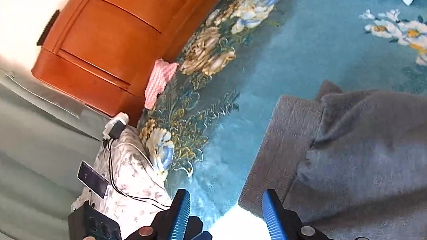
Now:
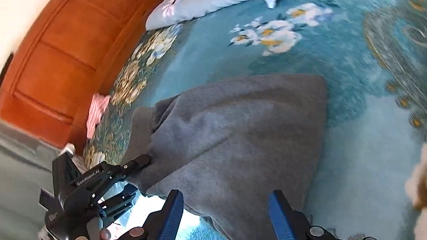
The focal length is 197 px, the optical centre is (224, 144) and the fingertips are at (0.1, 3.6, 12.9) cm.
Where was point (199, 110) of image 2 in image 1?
[400, 134]
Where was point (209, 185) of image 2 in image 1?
out of view
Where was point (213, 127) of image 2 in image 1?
[419, 165]
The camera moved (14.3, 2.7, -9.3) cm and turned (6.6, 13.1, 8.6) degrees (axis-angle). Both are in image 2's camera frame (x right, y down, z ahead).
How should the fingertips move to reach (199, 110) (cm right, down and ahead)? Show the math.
Match in image 1: (400, 134)
Lens distortion: too large to triangulate
Estimated depth ≈ 23.2 cm
Right of the camera ≈ -3.1 cm
Down from the camera ≈ -4.0 cm
Offset = (right, down, depth) − fingertips = (-3.1, -4.0, 23.2) − (0.1, 3.6, 12.9) = (-3.2, -7.6, 10.3) cm
Between the fingers? no
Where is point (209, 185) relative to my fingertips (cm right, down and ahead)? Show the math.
Match in image 1: out of view, so can't triangulate
Estimated depth ≈ 19.0 cm
Right of the camera = (x − centre x) × depth ÷ focal length = (209 − 224) × 19.0 ÷ 197 = -1.4 cm
Down from the camera = (y − centre y) × depth ÷ focal length = (185 − 144) × 19.0 ÷ 197 = 4.0 cm
Offset = (right, down, depth) − fingertips = (-1.4, 4.0, 19.0) − (0.1, 3.6, 12.9) = (-1.5, 0.4, 6.1) cm
Between the fingers? no
